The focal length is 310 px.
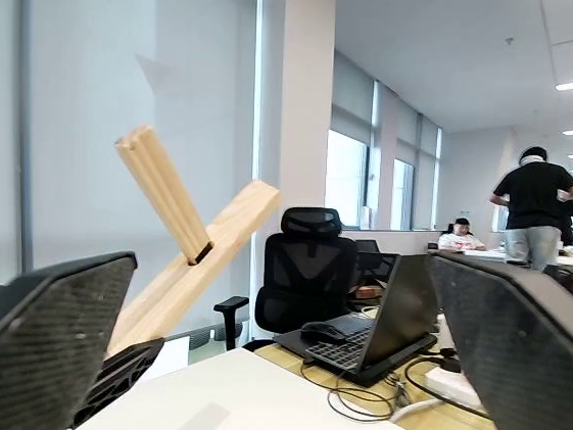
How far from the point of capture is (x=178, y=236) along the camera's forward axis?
0.240 m

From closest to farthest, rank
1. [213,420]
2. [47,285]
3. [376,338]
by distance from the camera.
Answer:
[47,285]
[213,420]
[376,338]

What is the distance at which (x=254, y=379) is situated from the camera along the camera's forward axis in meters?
0.537

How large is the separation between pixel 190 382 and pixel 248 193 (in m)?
0.404

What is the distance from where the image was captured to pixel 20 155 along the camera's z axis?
1.156 m

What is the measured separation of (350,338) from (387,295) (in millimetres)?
252

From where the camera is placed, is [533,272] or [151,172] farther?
[151,172]

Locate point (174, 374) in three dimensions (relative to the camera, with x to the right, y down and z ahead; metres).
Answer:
(-0.207, 0.294, 0.546)

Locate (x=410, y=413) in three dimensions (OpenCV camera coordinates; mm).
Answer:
(194, 311, 467)

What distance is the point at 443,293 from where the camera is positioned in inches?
3.25

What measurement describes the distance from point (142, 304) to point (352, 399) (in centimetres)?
40.5

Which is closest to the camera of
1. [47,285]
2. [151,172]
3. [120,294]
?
[47,285]

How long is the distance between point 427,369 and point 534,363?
0.668 meters

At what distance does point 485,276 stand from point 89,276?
0.086 metres

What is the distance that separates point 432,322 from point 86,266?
2.711 ft

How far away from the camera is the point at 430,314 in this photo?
0.716 m

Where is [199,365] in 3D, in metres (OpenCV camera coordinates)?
(-0.170, 0.294, 0.581)

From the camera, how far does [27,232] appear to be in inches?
45.88

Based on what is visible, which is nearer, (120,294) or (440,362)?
(120,294)

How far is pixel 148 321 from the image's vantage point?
23.4 cm

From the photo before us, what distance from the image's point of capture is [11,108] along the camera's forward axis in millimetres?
1137

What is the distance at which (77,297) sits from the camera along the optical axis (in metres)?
0.062

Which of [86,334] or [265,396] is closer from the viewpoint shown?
[86,334]
